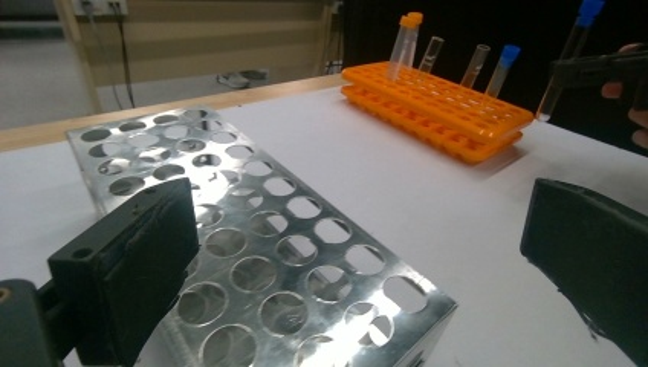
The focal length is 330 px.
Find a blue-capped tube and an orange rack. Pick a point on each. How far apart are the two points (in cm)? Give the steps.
Blue-capped tube: at (511, 49), depth ≈ 35.5 cm
Orange rack: at (466, 123), depth ≈ 37.6 cm
Gap in the image plane ≈ 8.5 cm
Depth gap = 37.6 − 35.5 = 2.1 cm
Total distance = √(gap in the image plane² + depth gap²) = √(8.5² + 2.1²) = 8.8 cm
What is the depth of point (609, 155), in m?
0.454
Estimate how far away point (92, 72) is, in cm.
130.8
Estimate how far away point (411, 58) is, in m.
0.512
